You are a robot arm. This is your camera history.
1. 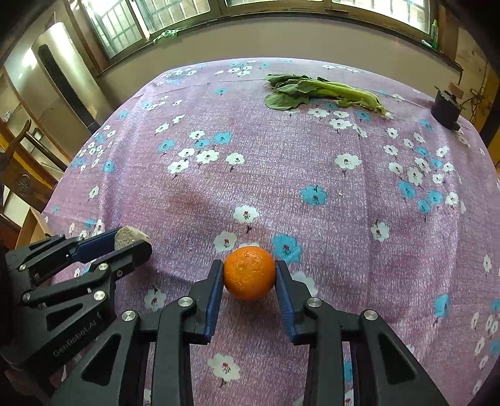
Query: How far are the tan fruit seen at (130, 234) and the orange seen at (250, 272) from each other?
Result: The orange seen at (250, 272) lies at a distance from the tan fruit seen at (130, 234) of about 102 mm.
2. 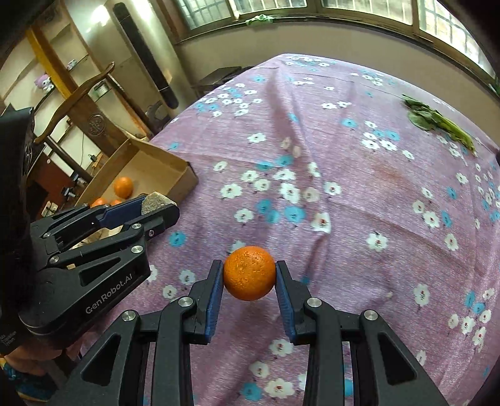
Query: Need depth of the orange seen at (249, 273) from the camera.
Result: The distance between the lens and the orange seen at (249, 273) is 106 mm.
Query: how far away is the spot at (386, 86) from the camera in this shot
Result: Judging by eye, the spot at (386, 86) is 284 mm from the camera.
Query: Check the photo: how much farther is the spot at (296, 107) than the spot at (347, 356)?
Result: Seen from the camera, the spot at (296, 107) lies further off than the spot at (347, 356) by about 168 mm.
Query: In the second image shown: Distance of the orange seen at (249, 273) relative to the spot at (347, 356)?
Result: Taking depth into account, the spot at (347, 356) and the orange seen at (249, 273) are 131 mm apart.
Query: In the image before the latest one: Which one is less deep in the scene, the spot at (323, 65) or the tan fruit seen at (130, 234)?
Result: Of the spot at (323, 65) and the tan fruit seen at (130, 234), the camera is closer to the tan fruit seen at (130, 234).
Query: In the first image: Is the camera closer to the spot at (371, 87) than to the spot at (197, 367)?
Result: no
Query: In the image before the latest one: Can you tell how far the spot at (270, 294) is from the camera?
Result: Seen from the camera, the spot at (270, 294) lies at a depth of 129 mm.
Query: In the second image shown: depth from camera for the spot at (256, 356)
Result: The camera is separated from the spot at (256, 356) by 143 mm.
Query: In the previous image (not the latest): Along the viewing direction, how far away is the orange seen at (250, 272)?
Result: Relative to the camera, the orange seen at (250, 272) sits at a depth of 106 mm.
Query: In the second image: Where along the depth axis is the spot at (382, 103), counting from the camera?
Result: The camera depth at the spot at (382, 103) is 258 mm.
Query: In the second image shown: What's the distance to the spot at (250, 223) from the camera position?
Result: The camera depth at the spot at (250, 223) is 212 mm.
